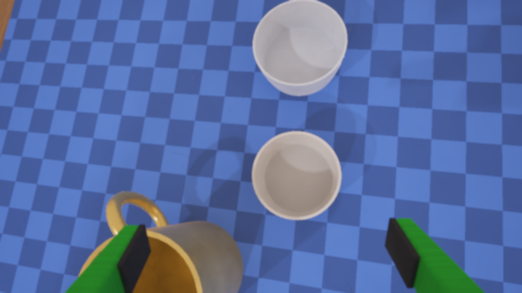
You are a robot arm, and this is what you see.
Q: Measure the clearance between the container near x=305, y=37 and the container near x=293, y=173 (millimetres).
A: 39 millimeters.
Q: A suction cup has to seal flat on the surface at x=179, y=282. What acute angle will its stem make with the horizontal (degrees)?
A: 90°.
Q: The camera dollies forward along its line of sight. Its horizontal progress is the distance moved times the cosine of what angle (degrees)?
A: 76°.
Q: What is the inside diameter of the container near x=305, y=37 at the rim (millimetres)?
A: 76 millimeters.
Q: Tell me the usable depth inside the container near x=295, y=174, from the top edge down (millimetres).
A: 34 millimeters.
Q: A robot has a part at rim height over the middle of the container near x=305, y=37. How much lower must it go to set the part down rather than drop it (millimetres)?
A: 33 millimeters.
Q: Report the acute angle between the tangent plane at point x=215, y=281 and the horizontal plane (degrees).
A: 90°.
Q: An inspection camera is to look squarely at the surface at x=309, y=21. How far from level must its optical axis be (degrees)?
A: 9°.
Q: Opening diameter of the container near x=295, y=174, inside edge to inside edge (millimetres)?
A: 65 millimeters.
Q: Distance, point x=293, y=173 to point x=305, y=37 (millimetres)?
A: 131 millimeters.
